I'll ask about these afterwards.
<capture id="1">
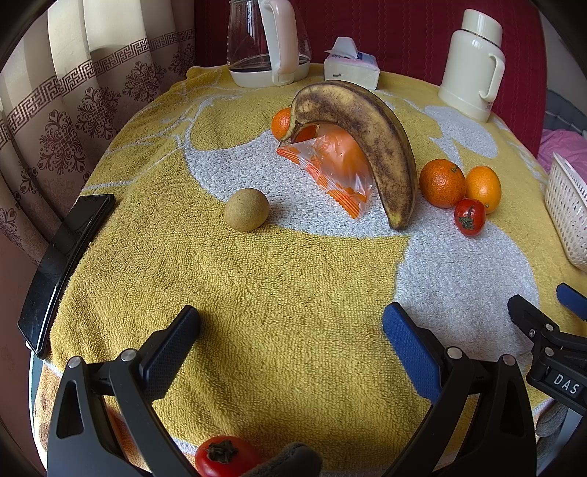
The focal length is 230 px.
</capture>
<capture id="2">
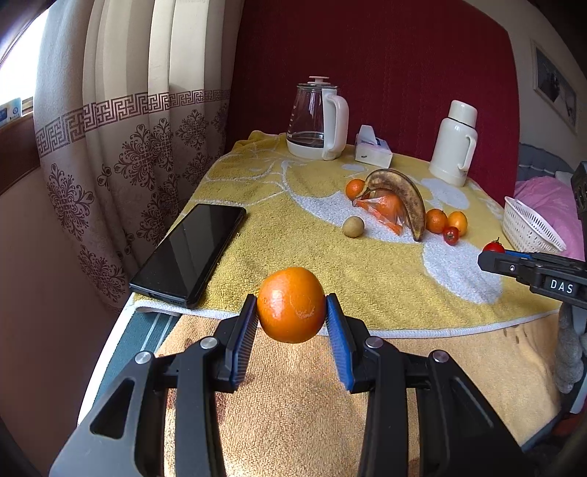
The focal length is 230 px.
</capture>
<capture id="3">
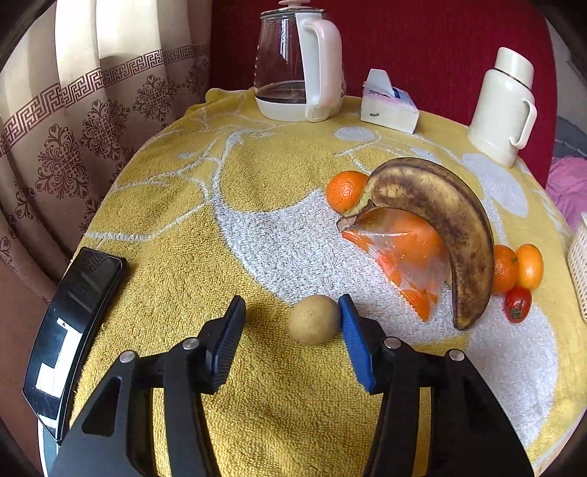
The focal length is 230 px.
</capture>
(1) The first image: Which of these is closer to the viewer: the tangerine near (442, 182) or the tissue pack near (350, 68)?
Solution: the tangerine
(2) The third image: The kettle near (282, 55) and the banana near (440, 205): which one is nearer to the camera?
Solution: the banana
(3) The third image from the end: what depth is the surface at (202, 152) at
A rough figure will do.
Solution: 20 centimeters
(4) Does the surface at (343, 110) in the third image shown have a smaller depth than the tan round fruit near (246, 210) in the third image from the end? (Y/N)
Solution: N
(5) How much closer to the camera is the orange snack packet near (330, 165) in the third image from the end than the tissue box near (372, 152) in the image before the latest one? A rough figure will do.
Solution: 36 centimeters
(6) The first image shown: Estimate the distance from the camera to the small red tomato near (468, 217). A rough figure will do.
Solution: 12 centimeters
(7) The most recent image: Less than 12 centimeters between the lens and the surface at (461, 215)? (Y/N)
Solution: Y
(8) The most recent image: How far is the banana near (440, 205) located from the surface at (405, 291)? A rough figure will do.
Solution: 6 centimeters
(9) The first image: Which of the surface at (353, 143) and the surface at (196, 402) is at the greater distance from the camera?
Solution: the surface at (353, 143)
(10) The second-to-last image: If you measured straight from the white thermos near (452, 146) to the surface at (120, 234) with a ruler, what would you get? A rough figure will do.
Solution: 83 centimeters
